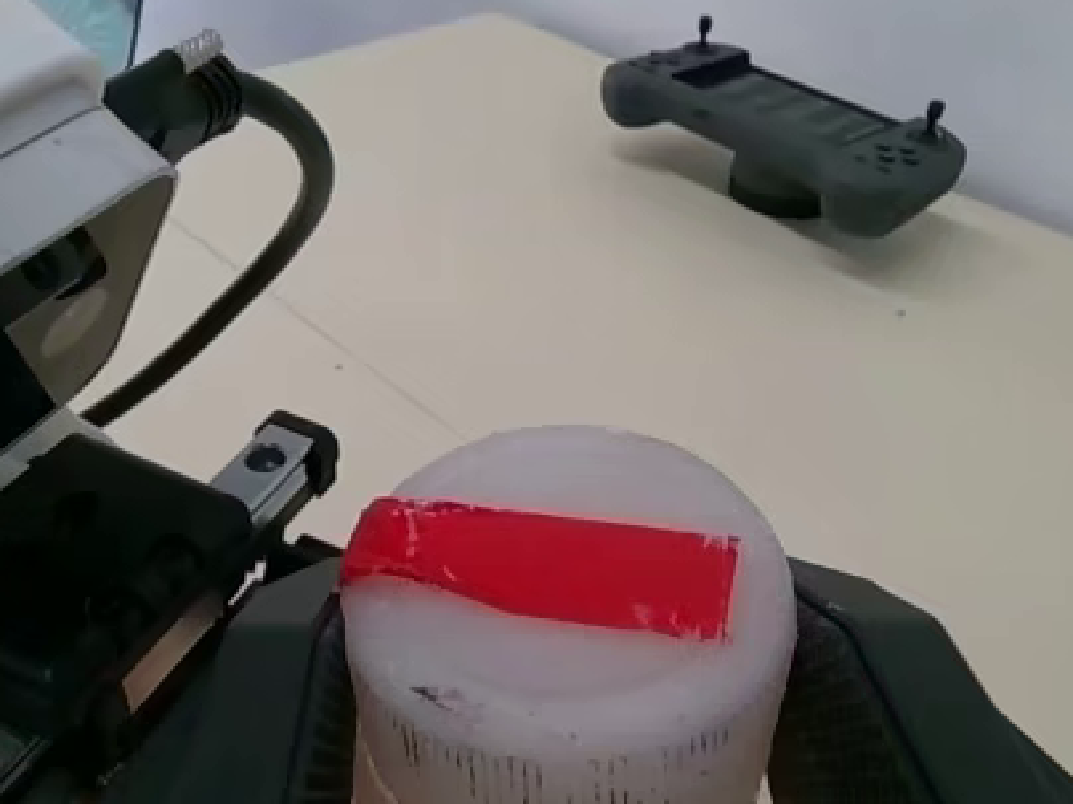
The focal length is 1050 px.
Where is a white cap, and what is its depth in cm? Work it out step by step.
Position in the image: (543, 638)
Endpoints: (360, 699), (786, 671)
Apparent size = √((786 − 360)² + (699 − 671)²) = 427 px
Real size ≈ 3.3 cm
Distance = focal length × real size ÷ apparent size = 1050 × 3.3 ÷ 427 = 8.1 cm
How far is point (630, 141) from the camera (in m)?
0.68
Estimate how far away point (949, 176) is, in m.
0.54
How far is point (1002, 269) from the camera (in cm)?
56.4
